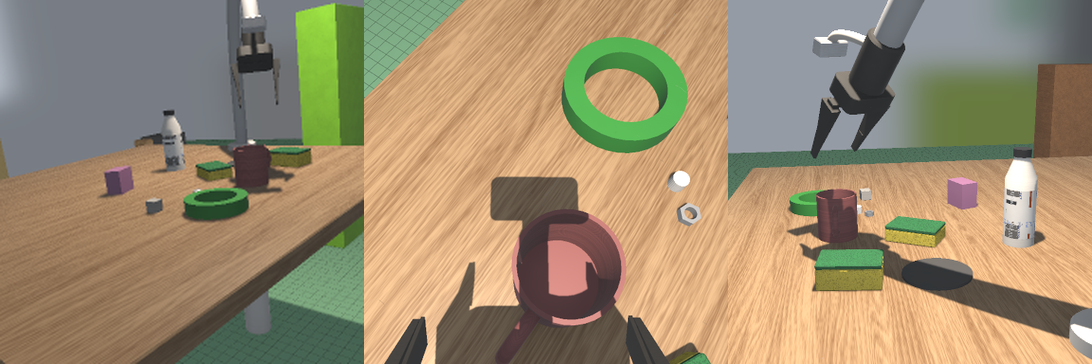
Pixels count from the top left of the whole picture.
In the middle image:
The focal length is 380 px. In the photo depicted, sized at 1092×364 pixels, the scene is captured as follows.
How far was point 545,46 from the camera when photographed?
0.389m

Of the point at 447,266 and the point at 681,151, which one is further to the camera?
the point at 681,151

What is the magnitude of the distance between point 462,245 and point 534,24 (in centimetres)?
24.3

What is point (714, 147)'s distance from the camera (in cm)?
35.7

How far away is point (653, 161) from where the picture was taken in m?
0.347

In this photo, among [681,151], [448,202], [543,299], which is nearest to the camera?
[543,299]

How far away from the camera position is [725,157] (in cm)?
35.3

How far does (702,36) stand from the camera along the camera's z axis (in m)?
0.406

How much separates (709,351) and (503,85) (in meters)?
0.286

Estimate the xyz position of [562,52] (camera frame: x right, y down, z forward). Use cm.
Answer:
(1.6, -13.2, 38.8)

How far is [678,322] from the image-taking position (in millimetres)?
296

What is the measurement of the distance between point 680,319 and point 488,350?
0.485 feet

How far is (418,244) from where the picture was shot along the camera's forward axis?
1.002 feet

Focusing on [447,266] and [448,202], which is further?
[448,202]

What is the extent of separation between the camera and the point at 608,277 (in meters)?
0.265

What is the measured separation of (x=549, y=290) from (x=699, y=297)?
0.118 metres

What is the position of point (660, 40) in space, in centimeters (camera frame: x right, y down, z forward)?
(11.9, -14.7, 40.1)
